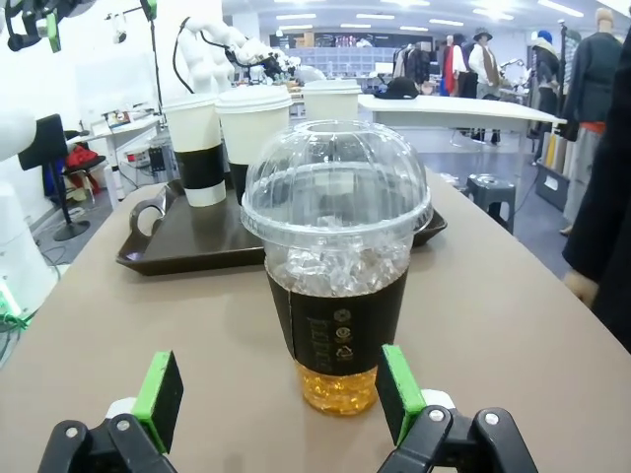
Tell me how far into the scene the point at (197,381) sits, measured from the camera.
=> The camera is 249mm from the point at (197,381).
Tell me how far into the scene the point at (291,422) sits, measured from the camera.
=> The camera is 217mm from the point at (291,422).
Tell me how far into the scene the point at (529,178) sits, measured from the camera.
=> The camera is 3221mm from the point at (529,178).
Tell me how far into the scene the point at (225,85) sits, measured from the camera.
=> The camera is 2270mm from the point at (225,85).
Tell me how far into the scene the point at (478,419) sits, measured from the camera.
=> The camera is 83mm from the point at (478,419).
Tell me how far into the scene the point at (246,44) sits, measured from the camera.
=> The camera is 2052mm from the point at (246,44).
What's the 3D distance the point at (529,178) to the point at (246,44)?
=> 2989mm
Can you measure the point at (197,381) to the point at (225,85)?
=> It's about 2428mm.
